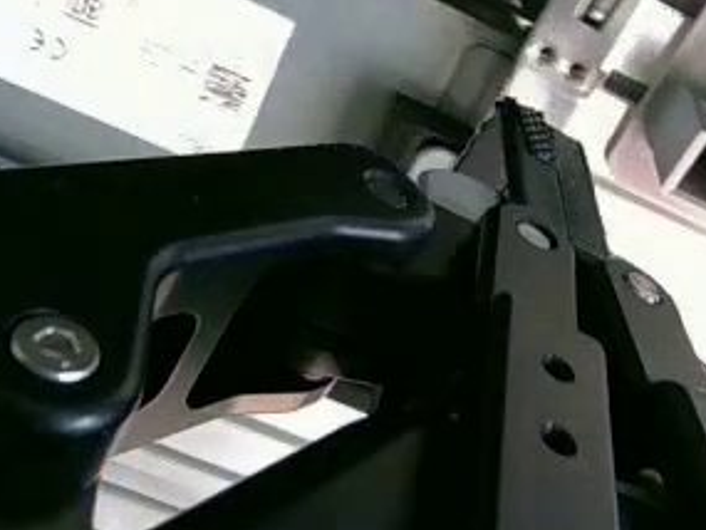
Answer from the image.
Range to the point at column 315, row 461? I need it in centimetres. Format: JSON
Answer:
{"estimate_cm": 8.3}
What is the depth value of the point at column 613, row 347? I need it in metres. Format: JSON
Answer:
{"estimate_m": 0.115}
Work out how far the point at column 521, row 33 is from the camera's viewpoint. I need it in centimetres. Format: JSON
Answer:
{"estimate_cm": 21.0}
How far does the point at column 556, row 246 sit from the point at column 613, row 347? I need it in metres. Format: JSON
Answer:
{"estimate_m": 0.015}
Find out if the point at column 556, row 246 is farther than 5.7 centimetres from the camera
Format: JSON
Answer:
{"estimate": true}
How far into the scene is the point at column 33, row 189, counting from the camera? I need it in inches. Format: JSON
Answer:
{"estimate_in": 3.7}
